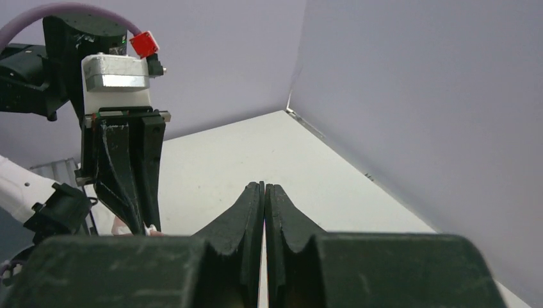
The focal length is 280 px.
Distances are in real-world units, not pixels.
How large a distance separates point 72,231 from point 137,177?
0.29 meters

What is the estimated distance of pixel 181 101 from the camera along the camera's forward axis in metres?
0.83

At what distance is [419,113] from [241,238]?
74.3 centimetres

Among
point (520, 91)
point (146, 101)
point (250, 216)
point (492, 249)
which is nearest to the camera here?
point (250, 216)

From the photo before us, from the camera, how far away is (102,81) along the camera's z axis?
221 millimetres

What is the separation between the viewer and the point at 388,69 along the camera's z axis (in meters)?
0.73

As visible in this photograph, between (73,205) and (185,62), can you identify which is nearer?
(73,205)

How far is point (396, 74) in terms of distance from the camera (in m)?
0.72

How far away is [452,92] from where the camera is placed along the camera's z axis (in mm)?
622

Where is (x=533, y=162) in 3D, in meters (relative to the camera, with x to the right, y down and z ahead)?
(0.520, 0.018, 0.542)

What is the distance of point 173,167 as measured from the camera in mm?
771

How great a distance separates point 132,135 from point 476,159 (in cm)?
69.7

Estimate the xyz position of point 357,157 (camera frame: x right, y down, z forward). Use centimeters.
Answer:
(28.6, 1.2, 90.4)

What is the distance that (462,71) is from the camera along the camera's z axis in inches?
23.38

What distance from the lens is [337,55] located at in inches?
33.69

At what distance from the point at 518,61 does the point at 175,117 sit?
2.725ft

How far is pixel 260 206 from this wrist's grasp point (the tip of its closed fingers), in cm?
2.7

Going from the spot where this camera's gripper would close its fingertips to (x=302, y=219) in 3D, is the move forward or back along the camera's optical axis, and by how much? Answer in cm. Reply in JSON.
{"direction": "back", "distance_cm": 5.7}

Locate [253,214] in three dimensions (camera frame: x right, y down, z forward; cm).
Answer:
(-0.6, 2.2, 10.0)

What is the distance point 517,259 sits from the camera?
613 mm

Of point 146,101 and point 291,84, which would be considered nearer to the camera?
point 146,101

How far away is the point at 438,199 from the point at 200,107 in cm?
73.2

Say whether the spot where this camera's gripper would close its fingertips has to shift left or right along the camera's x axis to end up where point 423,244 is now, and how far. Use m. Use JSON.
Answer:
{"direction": "right", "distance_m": 0.022}

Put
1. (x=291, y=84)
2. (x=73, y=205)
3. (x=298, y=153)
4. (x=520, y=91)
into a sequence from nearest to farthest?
1. (x=73, y=205)
2. (x=520, y=91)
3. (x=298, y=153)
4. (x=291, y=84)

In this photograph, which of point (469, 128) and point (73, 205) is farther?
point (469, 128)

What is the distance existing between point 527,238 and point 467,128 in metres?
0.26

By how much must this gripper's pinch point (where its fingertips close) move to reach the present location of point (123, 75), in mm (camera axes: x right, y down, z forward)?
(-118, -83, 81)
